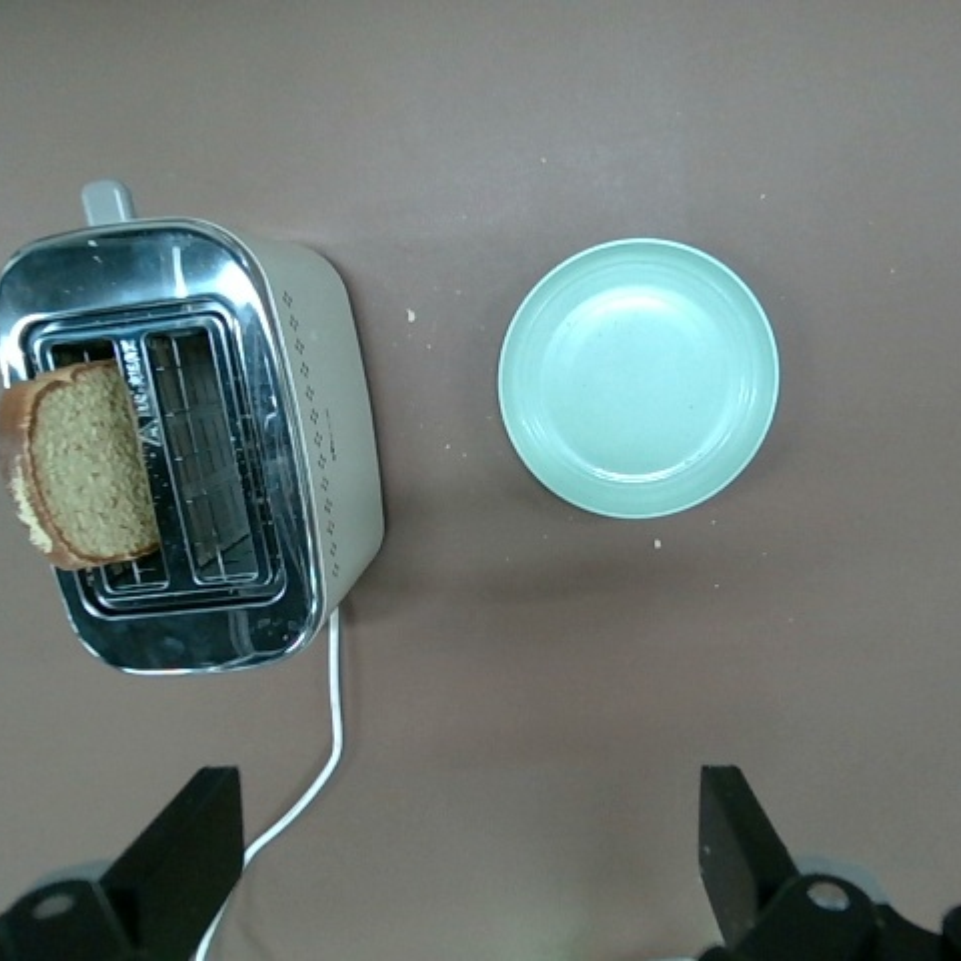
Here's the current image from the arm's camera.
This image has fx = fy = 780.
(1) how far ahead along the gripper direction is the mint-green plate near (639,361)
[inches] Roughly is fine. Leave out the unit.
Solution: 16
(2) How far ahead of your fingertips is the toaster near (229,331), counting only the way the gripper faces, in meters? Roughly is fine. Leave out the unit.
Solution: 0.25
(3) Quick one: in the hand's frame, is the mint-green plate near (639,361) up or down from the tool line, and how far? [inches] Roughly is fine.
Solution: 5 up
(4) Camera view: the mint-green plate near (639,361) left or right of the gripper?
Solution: right
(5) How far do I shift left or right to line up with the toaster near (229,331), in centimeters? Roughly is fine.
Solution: 14 to the left
